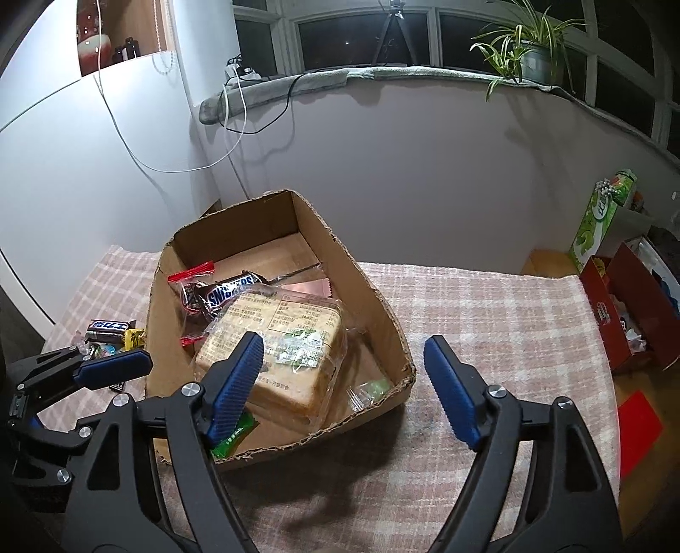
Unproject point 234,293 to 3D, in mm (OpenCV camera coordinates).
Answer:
(-99, 23, 227)

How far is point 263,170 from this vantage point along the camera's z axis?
0.666m

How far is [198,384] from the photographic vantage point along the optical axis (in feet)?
0.234

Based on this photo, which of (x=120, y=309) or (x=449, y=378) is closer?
(x=449, y=378)

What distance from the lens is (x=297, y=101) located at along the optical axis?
51.4 centimetres

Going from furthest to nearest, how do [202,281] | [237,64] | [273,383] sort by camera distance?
[237,64] → [202,281] → [273,383]

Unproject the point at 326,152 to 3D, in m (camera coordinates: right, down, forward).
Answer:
(-0.038, -0.279, 0.593)

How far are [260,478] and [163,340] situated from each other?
134mm

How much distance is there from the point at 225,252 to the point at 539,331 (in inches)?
14.31

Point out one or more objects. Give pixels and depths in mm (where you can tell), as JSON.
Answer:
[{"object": "red box", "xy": [628, 306]}, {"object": "cardboard box", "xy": [238, 229], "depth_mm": 303}, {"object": "green snack packet", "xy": [233, 438]}, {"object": "wrapped bread loaf", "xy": [276, 340], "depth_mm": 176}, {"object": "small clear green packet", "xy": [369, 391]}]

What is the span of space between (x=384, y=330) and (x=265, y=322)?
86 mm

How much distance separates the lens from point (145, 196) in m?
0.489

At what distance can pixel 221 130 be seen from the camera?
0.599 metres

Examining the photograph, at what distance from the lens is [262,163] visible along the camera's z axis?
0.651 meters

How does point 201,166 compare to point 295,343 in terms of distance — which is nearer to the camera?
point 295,343

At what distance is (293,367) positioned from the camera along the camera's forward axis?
0.530 feet

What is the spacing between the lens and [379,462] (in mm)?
141

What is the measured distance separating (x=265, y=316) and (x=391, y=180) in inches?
20.13
